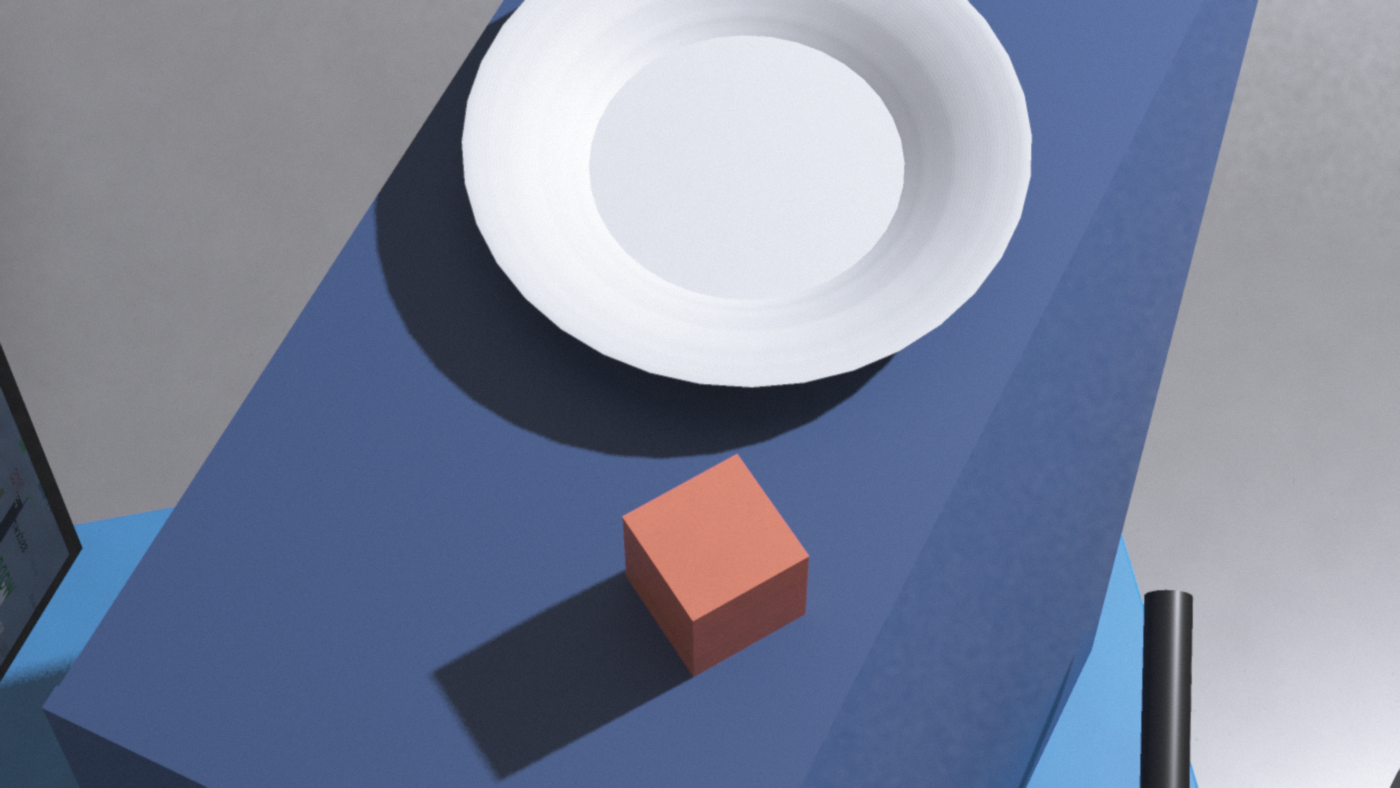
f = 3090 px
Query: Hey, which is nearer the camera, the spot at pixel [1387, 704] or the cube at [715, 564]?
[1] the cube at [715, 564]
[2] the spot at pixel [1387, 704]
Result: 1
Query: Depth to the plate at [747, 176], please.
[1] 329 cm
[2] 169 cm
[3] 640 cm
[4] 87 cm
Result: 4
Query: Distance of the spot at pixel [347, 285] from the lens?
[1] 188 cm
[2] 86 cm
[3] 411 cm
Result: 2
